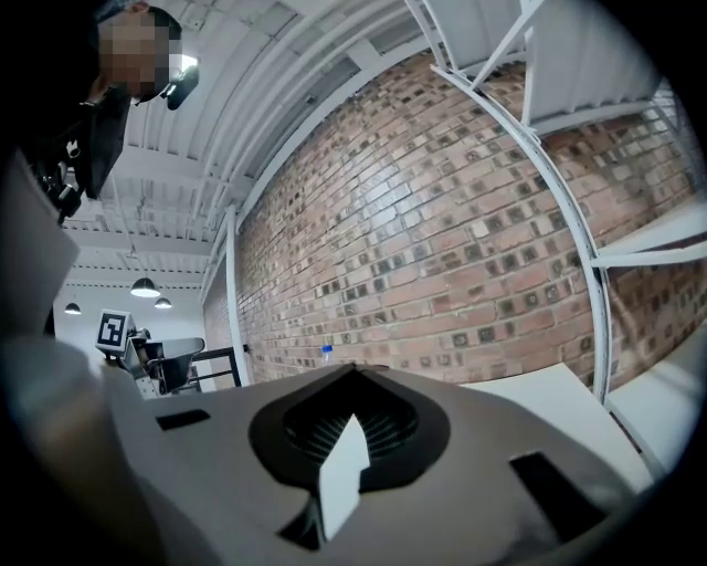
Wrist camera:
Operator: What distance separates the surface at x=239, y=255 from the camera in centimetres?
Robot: roughly 175 cm
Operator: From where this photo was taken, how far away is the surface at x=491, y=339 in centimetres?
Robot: roughly 40 cm
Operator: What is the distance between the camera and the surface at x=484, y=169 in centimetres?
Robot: roughly 40 cm
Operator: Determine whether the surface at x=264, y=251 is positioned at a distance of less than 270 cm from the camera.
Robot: yep
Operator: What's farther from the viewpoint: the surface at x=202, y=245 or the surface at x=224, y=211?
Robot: the surface at x=202, y=245
